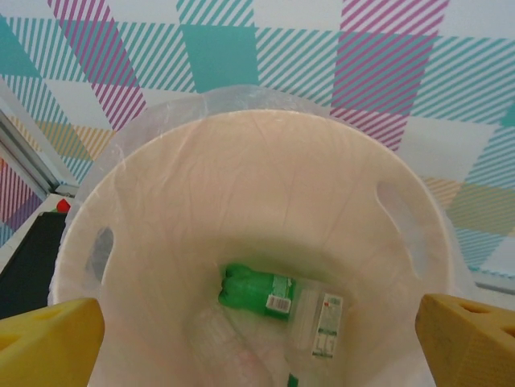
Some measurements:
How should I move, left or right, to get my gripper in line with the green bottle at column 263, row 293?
Right
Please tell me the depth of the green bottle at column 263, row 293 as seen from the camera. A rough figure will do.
0.43 meters
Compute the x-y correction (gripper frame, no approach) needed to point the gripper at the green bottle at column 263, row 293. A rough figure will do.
Right: 0.01 meters, then down: 0.24 meters
